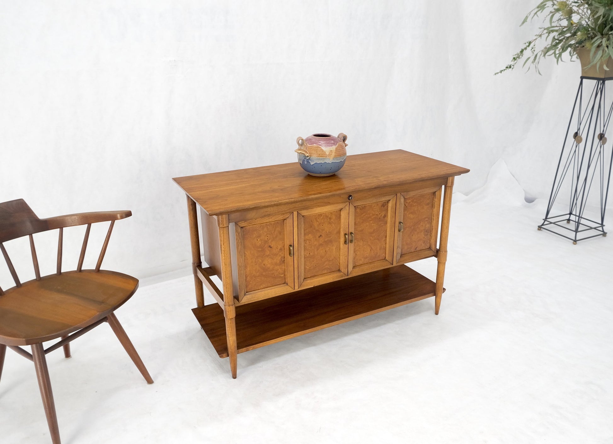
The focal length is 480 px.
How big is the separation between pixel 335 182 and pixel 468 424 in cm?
117

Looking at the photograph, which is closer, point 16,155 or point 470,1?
point 16,155

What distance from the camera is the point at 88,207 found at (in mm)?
2871

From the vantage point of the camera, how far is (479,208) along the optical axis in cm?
431

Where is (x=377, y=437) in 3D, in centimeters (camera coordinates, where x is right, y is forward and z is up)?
(27, 188, -84)

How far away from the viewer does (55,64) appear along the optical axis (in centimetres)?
257

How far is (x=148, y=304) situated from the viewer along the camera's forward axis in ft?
9.43

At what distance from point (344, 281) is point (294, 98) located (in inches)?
53.3

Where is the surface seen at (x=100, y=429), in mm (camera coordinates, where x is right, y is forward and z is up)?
(-830, 1942, -834)

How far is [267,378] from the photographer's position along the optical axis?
2.22 meters

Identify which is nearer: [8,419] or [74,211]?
[8,419]

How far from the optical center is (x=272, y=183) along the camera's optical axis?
2287mm

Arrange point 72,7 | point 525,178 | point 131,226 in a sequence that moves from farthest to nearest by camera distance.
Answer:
point 525,178, point 131,226, point 72,7

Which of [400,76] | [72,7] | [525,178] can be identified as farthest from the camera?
[525,178]

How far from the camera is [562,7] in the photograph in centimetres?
317

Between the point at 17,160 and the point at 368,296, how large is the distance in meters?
2.04

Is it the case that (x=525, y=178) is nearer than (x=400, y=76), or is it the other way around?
(x=400, y=76)

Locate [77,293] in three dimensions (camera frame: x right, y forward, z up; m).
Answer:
(-0.96, 2.02, -0.30)

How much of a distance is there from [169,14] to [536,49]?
3.22 meters

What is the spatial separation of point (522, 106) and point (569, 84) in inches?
16.3

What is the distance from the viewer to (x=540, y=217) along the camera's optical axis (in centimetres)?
411

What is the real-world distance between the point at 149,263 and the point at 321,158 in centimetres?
151

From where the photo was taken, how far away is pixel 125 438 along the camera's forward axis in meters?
1.89
